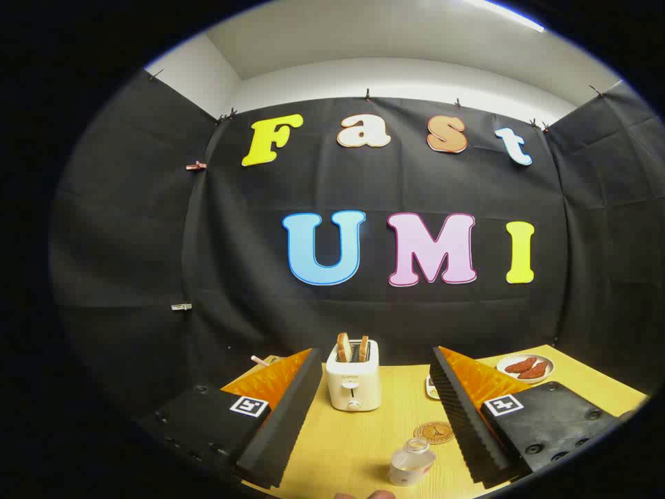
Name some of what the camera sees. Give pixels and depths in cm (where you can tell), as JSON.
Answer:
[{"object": "wooden table", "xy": [347, 443]}, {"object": "white plate", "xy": [525, 367], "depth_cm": 42.7}, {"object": "small clear bottle", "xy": [411, 463]}, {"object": "round brown coaster", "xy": [433, 432]}, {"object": "white toaster", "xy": [353, 380], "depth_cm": 42.1}]

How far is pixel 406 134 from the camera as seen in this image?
2.933ft

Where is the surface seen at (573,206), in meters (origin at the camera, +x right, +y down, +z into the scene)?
(1.269, -0.307, 0.677)

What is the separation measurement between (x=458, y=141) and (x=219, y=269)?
128.7 cm

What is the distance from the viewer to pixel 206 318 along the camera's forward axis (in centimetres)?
86.7

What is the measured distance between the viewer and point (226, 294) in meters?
0.871

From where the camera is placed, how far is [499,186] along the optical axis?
2.625 ft

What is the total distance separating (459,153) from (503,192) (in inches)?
11.72

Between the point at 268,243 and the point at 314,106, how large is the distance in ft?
2.862

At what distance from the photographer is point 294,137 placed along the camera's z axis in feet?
3.153

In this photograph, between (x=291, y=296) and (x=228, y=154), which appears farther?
(x=228, y=154)

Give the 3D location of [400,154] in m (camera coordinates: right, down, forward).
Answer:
(0.271, -0.477, 0.876)

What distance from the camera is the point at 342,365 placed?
0.456m

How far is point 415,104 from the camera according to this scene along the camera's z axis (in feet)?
3.054

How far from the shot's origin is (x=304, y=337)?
80.5cm

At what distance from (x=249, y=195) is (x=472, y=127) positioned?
1.176 metres

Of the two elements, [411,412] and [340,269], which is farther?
[340,269]
